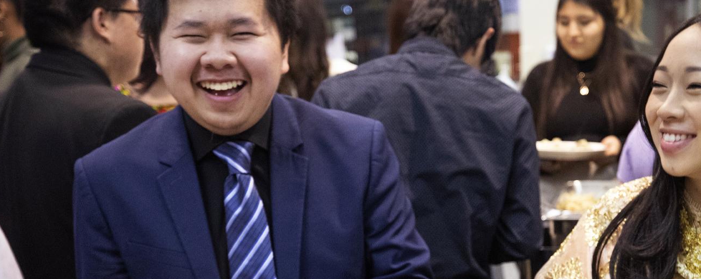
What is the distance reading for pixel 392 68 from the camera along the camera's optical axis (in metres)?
2.63

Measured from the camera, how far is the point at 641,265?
1.56 meters

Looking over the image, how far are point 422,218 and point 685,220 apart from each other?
108 cm

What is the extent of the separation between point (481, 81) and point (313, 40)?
1281 millimetres

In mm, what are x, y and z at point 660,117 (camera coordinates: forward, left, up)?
(1464, -566, 41)

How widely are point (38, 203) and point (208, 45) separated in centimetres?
107

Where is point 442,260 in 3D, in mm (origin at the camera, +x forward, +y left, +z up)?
(2511, -283, -372)

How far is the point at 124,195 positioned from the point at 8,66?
283 centimetres

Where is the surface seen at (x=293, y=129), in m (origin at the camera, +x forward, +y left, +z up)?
(1.65, 0.11, 0.02)

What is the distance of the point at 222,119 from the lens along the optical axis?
1.57m

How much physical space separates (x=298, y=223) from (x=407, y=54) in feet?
3.94

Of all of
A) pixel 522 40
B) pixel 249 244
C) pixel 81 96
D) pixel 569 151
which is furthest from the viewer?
pixel 522 40

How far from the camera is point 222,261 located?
1608 mm

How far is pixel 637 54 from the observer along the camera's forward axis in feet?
13.4

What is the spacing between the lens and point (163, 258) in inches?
61.8

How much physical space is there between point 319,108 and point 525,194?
3.68 feet

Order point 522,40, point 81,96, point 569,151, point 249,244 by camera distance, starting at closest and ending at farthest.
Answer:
1. point 249,244
2. point 81,96
3. point 569,151
4. point 522,40

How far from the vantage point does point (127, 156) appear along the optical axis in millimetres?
1625

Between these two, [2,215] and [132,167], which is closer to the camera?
[132,167]

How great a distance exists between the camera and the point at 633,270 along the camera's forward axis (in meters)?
1.56

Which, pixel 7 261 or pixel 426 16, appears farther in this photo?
pixel 426 16

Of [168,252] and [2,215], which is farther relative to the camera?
[2,215]

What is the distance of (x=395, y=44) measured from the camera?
3817mm
